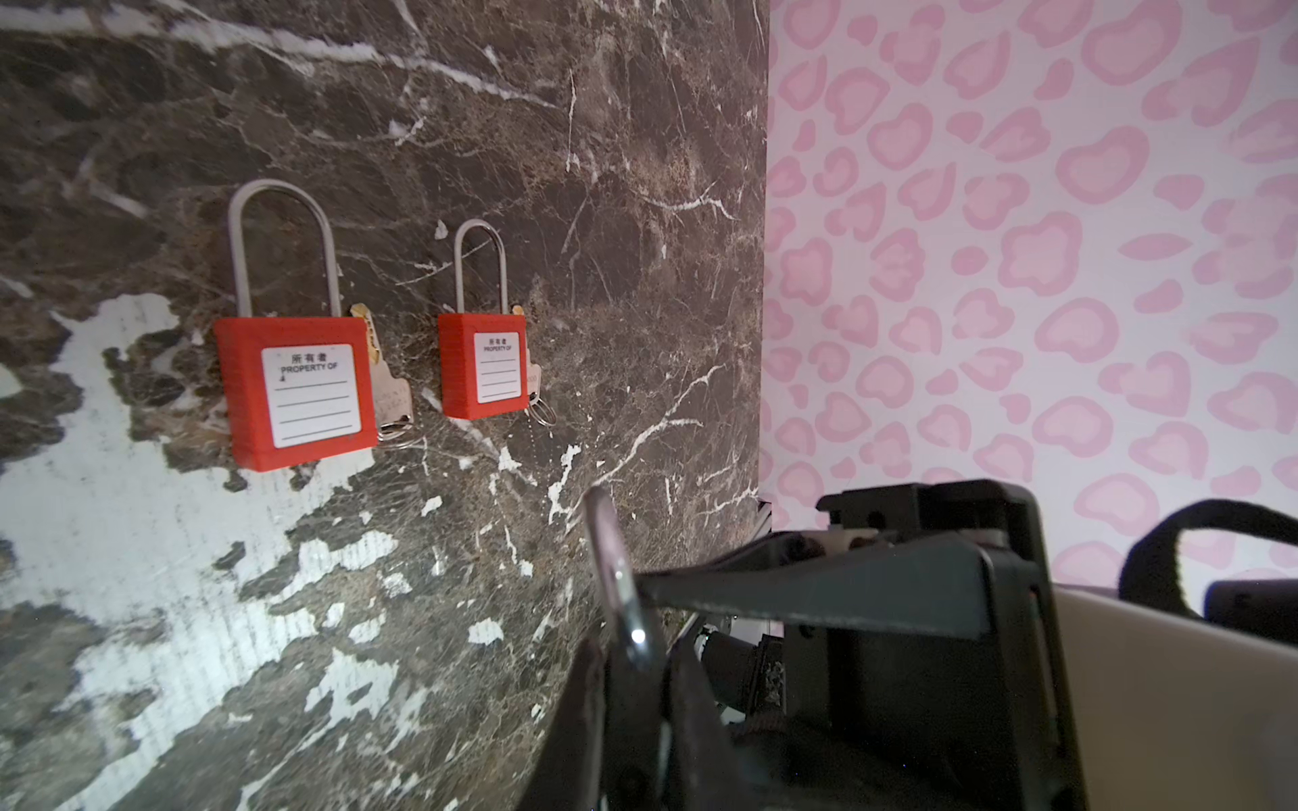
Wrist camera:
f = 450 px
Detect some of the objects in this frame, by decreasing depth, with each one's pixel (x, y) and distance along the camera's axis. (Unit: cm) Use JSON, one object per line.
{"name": "metal key", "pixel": [537, 410], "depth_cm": 27.3}
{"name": "red padlock", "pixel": [483, 357], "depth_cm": 21.1}
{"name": "metal key", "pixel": [392, 396], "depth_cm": 19.5}
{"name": "red padlock", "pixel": [298, 390], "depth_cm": 14.9}

